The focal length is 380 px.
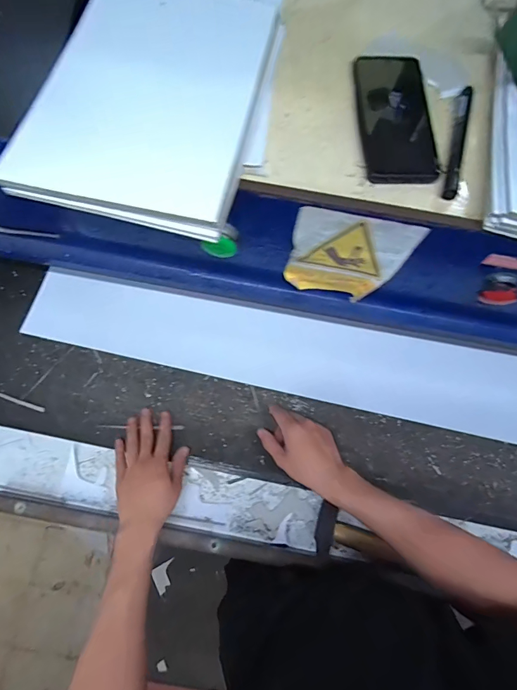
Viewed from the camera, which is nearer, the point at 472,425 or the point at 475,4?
the point at 475,4

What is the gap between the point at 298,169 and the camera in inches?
15.08

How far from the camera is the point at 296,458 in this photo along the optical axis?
0.519 metres

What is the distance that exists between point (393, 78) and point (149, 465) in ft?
2.480

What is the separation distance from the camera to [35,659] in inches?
52.74

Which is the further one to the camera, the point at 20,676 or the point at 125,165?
the point at 20,676

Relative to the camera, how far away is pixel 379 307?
538 millimetres

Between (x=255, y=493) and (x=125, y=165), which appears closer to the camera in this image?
(x=125, y=165)

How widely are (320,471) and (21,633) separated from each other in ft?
5.023

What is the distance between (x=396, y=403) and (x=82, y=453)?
0.682 m

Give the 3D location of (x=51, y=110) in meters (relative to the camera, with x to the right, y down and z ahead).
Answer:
(-0.199, -0.226, 0.365)

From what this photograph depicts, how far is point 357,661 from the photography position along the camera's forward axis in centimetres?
34.9

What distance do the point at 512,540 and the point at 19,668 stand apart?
1653 mm

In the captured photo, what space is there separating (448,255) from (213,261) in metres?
0.289

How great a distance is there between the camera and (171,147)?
0.372 metres

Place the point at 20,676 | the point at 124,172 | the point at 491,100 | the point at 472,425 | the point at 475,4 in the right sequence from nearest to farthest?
the point at 124,172
the point at 491,100
the point at 475,4
the point at 472,425
the point at 20,676

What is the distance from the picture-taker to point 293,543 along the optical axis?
0.594 m

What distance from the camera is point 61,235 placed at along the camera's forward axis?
1.711 ft

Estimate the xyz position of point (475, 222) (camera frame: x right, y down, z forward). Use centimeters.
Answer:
(20.3, -11.4, 35.6)

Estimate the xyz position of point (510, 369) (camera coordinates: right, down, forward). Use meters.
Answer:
(0.478, 0.046, 0.720)

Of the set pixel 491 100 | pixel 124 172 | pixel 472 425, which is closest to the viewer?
pixel 124 172

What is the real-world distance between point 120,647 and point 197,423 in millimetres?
294

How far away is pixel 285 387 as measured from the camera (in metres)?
0.966
